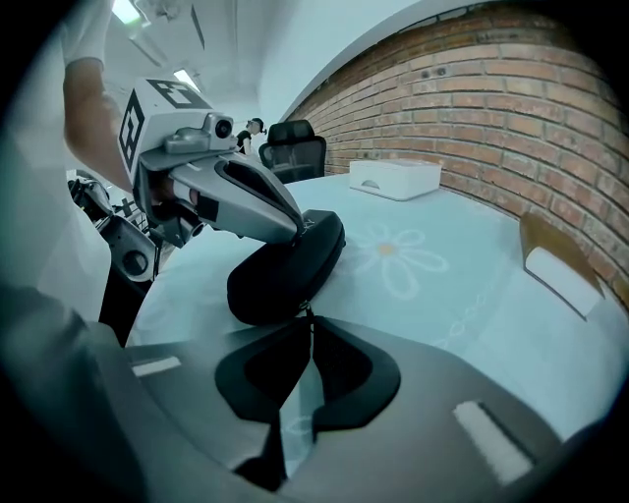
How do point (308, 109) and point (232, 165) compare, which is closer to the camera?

Point (232, 165) is the nearer one.

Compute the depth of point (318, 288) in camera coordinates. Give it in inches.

It's 5.0 inches away.

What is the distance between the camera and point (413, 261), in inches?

Close to 6.4 inches.

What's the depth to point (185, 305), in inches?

It's about 5.4 inches away.

